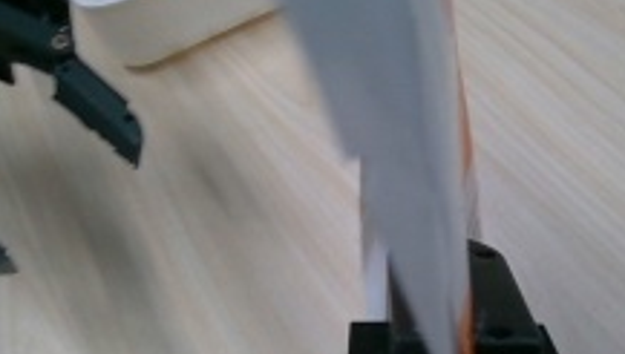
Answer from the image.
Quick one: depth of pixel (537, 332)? 7.4 centimetres
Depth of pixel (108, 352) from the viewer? 26.7 centimetres
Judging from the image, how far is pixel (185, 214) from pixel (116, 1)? 12.5 centimetres
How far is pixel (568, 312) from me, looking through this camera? 23.4 centimetres
